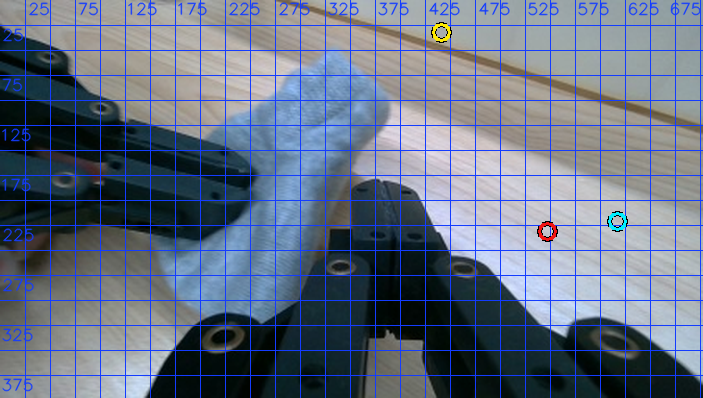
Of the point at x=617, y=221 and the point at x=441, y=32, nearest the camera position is the point at x=617, y=221.
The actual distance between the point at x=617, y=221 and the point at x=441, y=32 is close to 4.4 in.
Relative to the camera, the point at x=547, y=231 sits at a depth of 4.9 in.
